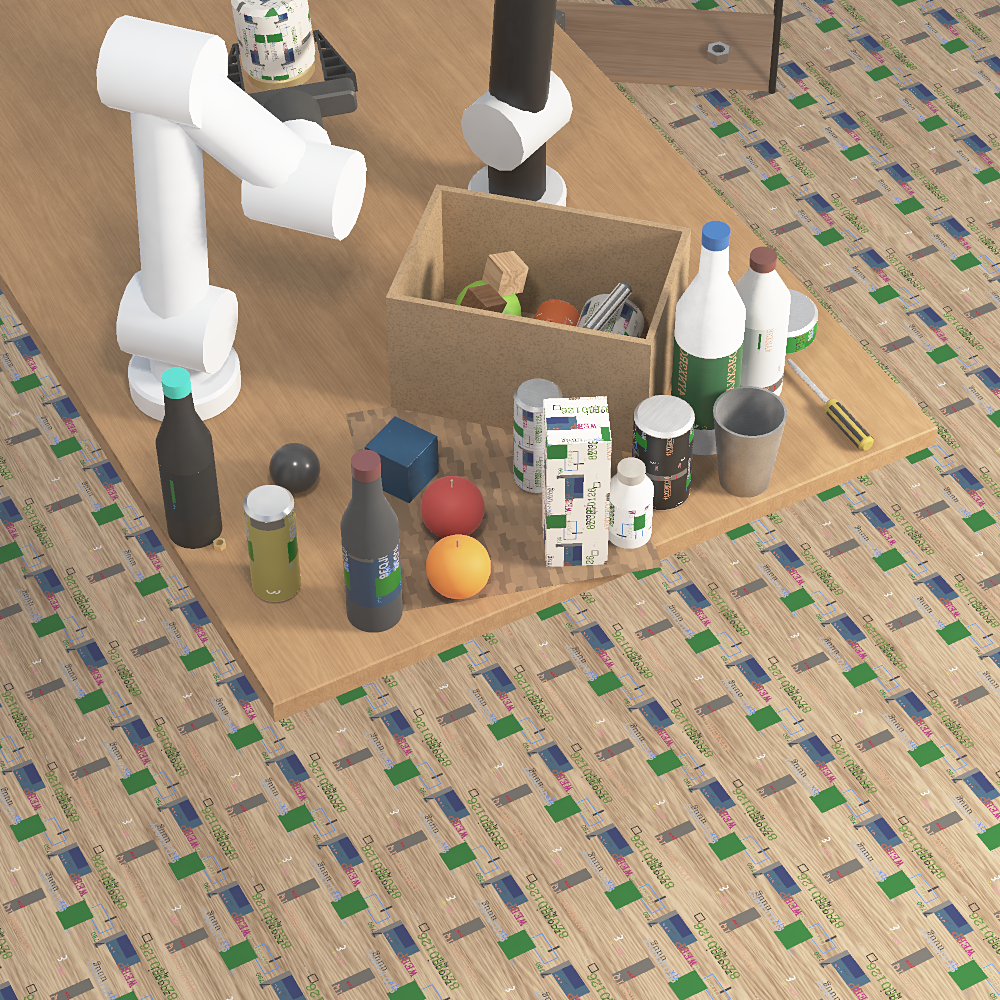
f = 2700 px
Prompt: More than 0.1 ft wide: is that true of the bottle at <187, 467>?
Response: yes

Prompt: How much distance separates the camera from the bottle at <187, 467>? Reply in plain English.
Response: 9.4 ft, roughly.

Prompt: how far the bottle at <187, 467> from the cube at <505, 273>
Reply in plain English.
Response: Looks like 1.5 ft.

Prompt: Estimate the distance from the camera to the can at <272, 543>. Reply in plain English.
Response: It's 9.3 ft away.

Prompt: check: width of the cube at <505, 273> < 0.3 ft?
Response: yes

